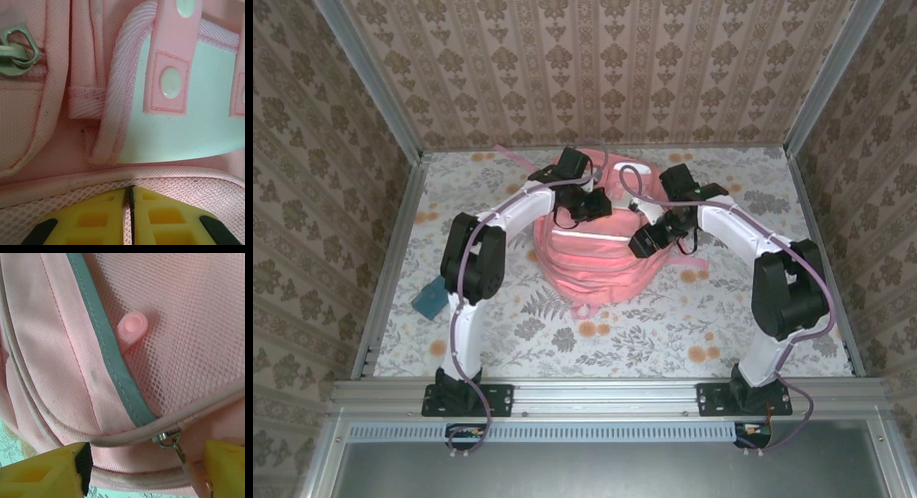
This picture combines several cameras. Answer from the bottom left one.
the pink toggle at column 132, row 327 up/down from approach axis (gripper frame): 5.3 cm up
the metal zip slider at column 167, row 438 sideways correction: 0.8 cm right
fingers-to-metal zip slider at column 167, row 438 vertical offset, tool frame: 1.6 cm up
